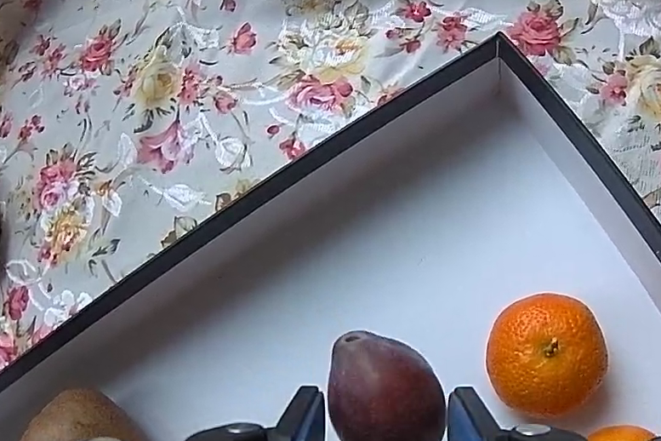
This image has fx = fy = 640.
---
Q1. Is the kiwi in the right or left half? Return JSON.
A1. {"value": "left"}

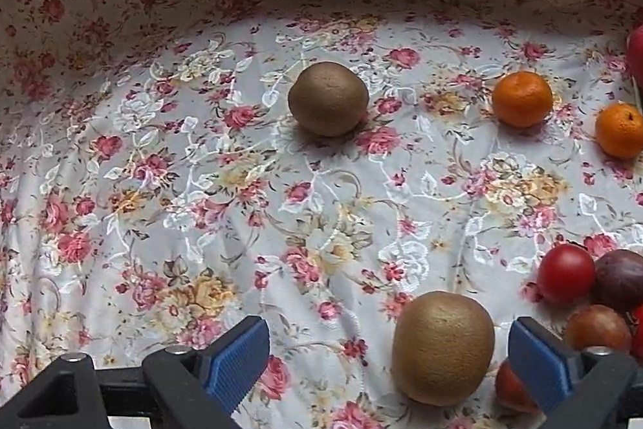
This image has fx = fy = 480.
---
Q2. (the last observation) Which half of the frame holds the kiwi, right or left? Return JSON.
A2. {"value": "right"}

